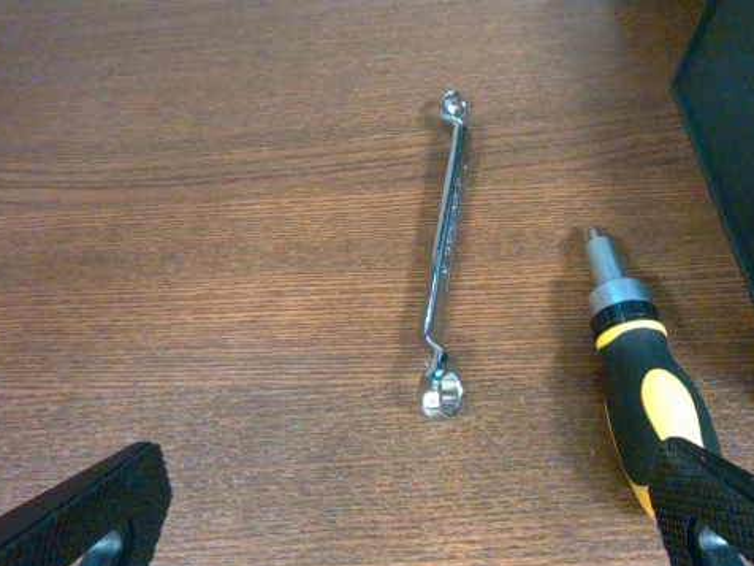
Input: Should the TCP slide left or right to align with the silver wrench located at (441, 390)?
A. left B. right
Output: B. right
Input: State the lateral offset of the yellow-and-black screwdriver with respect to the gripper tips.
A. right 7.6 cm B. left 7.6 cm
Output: A. right 7.6 cm
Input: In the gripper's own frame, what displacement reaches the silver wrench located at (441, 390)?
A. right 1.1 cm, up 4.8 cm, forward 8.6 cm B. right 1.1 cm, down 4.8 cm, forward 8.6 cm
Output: B. right 1.1 cm, down 4.8 cm, forward 8.6 cm
